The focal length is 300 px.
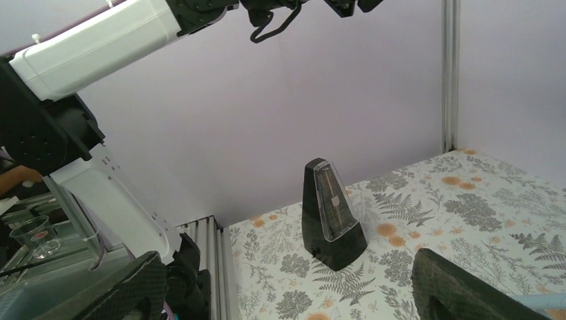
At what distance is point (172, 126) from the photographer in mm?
698

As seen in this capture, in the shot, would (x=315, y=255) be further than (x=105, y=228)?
No

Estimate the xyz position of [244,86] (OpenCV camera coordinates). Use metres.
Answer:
(-0.091, -0.174, 0.700)

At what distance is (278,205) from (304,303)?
14.27 inches

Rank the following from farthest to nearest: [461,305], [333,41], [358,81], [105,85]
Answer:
[358,81] > [333,41] > [105,85] > [461,305]

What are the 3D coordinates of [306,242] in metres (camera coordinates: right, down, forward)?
(0.048, 0.168, 0.605)

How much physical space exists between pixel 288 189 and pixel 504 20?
2.067ft

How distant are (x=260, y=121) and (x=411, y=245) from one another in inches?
17.16

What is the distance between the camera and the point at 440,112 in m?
0.850

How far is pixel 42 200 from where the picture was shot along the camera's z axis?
1.011 metres

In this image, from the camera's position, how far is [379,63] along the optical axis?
2.478ft

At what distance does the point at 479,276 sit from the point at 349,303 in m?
0.217

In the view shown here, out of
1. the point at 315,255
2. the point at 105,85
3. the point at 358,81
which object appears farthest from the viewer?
the point at 358,81

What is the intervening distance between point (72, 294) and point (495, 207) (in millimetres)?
997

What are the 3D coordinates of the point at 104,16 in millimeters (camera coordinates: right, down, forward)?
(-188, -151, 312)

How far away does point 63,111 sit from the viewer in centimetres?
35.8

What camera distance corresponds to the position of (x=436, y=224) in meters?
0.598

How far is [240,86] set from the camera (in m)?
0.699

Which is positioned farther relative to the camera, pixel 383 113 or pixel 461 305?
pixel 383 113

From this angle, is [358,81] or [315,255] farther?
[358,81]

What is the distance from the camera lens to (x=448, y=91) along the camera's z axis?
32.15 inches

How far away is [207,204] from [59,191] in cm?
32.8

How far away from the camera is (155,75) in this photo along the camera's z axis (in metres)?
0.649
